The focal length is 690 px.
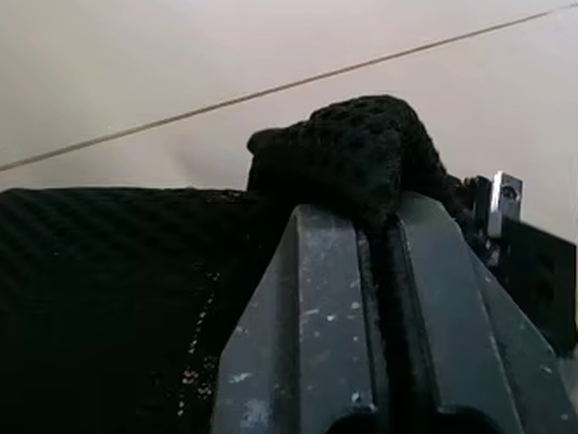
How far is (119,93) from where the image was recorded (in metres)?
0.275

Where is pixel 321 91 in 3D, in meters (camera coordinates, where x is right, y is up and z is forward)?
(0.016, 0.064, 0.344)

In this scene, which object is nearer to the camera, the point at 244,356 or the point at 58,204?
the point at 244,356

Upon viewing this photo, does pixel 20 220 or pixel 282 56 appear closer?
pixel 20 220

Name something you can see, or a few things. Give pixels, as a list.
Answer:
- black drawstring pouch (42,366)

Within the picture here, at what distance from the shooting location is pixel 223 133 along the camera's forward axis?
0.292 metres

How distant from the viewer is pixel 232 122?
29.8 centimetres

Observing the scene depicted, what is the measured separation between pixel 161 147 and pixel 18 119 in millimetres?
53

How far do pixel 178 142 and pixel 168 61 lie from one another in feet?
0.147

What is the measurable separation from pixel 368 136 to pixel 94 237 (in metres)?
0.061

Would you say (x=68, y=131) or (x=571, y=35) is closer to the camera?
(x=68, y=131)

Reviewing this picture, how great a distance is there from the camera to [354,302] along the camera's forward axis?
0.069 meters

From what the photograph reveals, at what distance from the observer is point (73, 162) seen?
0.247m

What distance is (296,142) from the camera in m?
0.097

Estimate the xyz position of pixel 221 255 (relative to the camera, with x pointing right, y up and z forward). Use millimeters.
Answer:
(-11, -6, 114)

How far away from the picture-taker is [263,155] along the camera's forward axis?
0.336 ft

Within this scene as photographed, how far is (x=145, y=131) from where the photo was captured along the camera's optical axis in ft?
0.885
